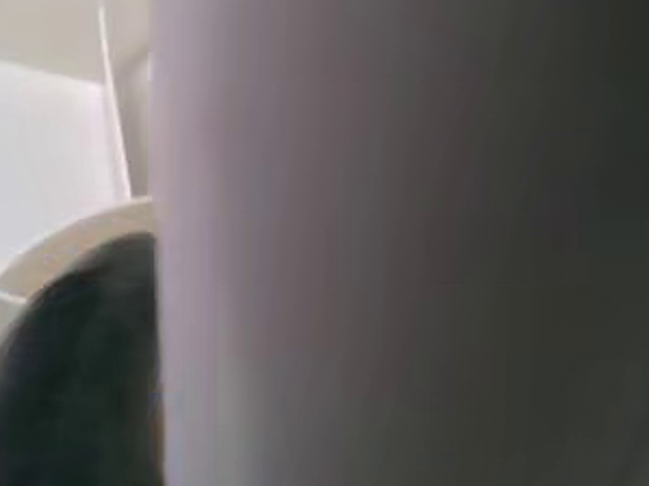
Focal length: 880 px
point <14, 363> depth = 0.07 m
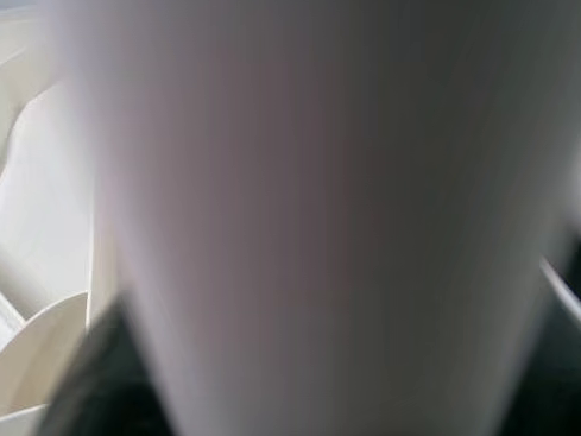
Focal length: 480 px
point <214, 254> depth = 0.06 m
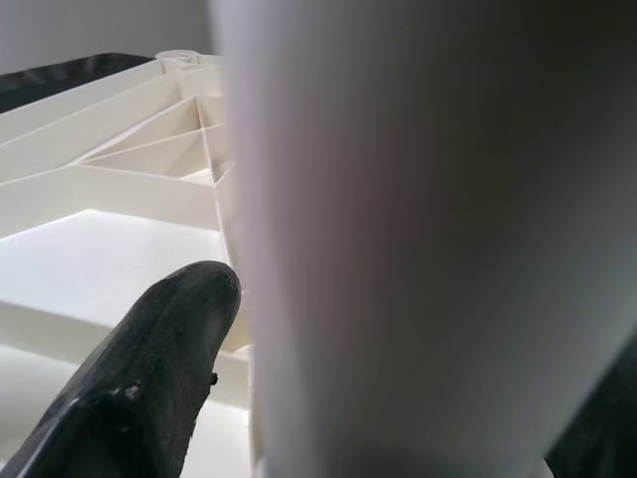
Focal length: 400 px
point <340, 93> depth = 0.10 m
